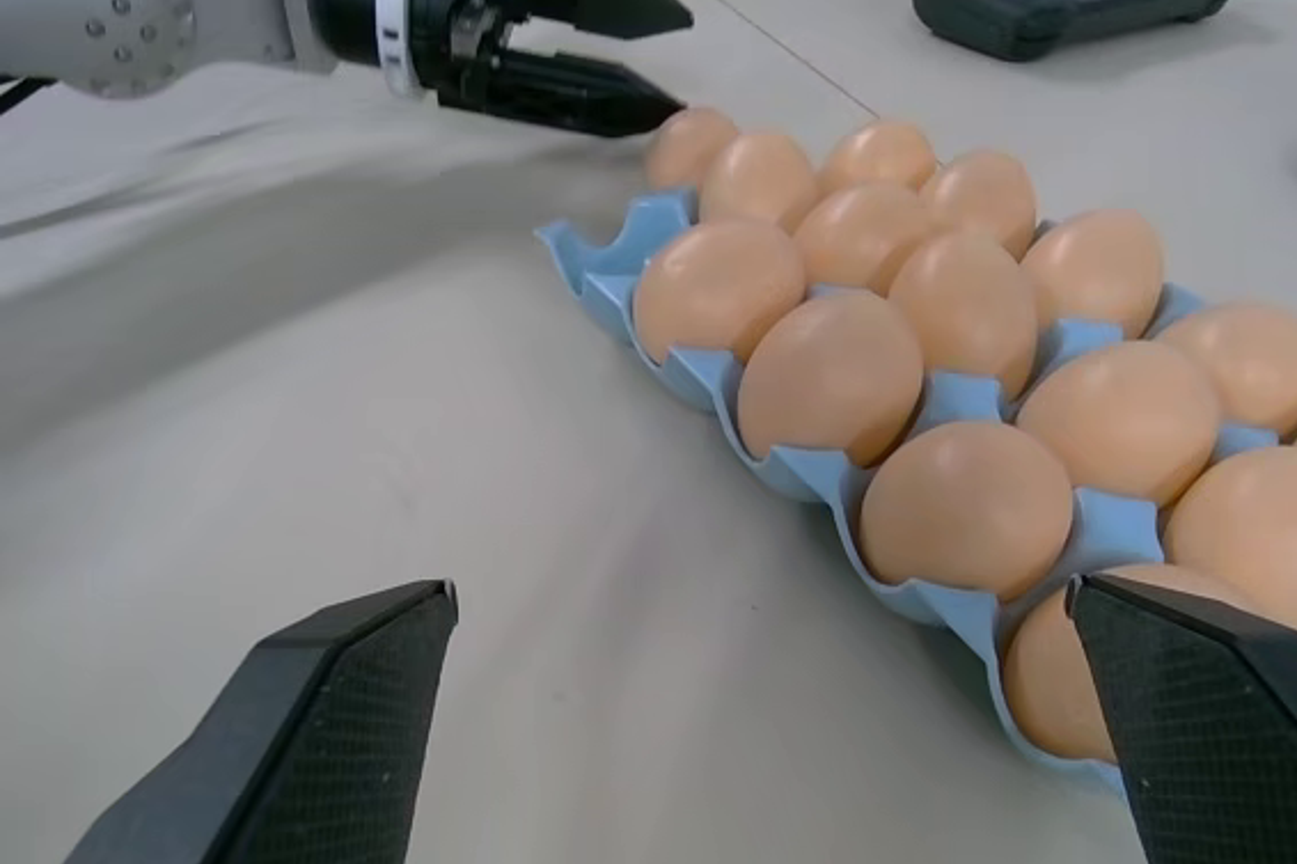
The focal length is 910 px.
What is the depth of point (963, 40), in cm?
49.6
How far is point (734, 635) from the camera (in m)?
0.216
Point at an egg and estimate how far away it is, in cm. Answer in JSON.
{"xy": [970, 505], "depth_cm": 18.4}
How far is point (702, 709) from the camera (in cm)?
19.9
